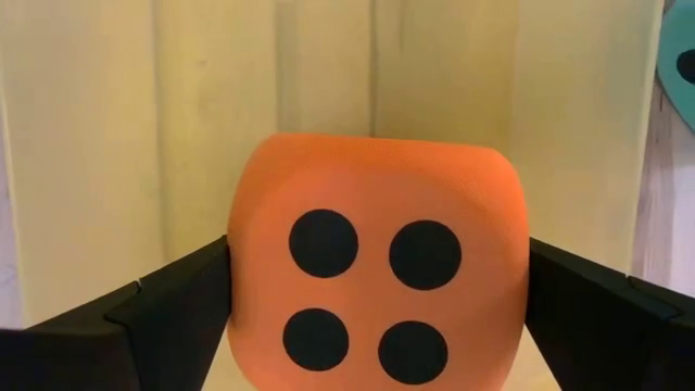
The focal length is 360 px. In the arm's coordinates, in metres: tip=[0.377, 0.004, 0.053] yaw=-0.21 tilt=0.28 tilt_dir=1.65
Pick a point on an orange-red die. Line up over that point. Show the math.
Orange-red die: pixel (380, 226)
Spot straight below the gripper: (377, 255)
Gap right in the picture ≈ 0.000 m
Gap up in the picture ≈ 0.012 m
Picture right, in the arm's axes = (cos(yaw), sin(yaw)) = (cos(-0.21), sin(-0.21)) = (0.978, -0.208)
Picture up, in the arm's axes = (-sin(yaw), cos(yaw)) = (0.208, 0.978)
Move = gap right × picture right + gap up × picture up = 0.000 × (0.978, -0.208) + 0.012 × (0.208, 0.978) = (0.002, 0.012) m
Target = tip + move = (0.377, 0.004) + (0.002, 0.012) = (0.379, 0.016) m
Length of the move = √(0.002² + 0.012²) = 0.012 m
Lined up already (within 0.02 m)? 0.012 < 0.02, so yes
